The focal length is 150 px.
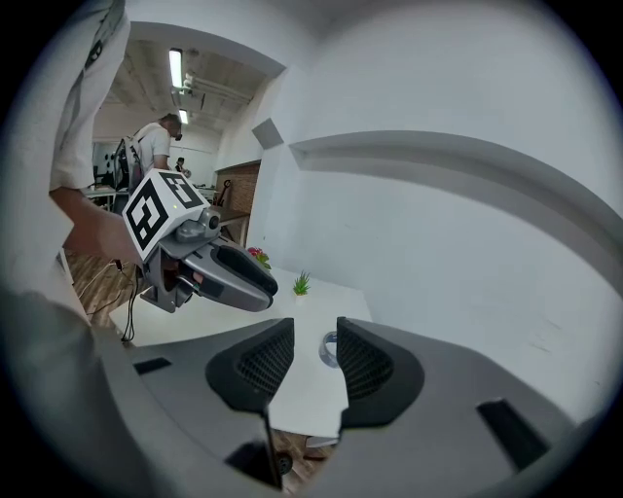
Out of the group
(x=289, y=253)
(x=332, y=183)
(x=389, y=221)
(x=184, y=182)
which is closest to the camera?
(x=184, y=182)

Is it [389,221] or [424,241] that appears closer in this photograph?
[424,241]

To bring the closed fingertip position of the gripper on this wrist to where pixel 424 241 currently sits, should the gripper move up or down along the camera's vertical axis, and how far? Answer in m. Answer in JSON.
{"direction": "up", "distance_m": 0.078}

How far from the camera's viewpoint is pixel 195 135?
130.41 inches

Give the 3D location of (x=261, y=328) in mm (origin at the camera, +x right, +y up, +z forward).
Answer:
(-35, -54, 90)

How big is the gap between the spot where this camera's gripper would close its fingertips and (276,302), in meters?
0.435

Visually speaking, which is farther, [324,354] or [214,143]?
[214,143]

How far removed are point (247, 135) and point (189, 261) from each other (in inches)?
98.95

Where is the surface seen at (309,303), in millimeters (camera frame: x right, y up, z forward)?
(-15, -213, 540)

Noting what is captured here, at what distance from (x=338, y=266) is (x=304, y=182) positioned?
0.653 meters

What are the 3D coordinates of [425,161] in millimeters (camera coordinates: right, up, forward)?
(464, 355, 468)

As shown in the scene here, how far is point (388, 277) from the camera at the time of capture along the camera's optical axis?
61.8 cm

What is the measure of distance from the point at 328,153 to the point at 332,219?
0.438 meters

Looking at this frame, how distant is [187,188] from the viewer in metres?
0.140

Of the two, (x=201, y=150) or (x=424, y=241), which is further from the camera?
(x=201, y=150)

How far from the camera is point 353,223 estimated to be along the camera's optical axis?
0.747 m

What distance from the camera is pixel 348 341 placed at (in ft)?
0.275

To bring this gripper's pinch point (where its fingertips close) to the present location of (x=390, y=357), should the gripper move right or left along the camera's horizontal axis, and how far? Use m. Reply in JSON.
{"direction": "right", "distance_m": 0.041}

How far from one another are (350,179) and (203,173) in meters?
5.540

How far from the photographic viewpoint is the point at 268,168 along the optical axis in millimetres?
1060

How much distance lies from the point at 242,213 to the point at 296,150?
47.78 inches

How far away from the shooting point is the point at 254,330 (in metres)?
0.087

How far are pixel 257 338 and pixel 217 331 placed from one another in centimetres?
36.7

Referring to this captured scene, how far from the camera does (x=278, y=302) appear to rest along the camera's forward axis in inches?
19.78

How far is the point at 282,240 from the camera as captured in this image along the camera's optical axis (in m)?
1.185

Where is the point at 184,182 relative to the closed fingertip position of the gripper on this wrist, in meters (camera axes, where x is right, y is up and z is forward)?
(-0.153, 0.135, 0.033)

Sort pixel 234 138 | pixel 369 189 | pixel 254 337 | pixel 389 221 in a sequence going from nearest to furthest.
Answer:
1. pixel 254 337
2. pixel 389 221
3. pixel 369 189
4. pixel 234 138
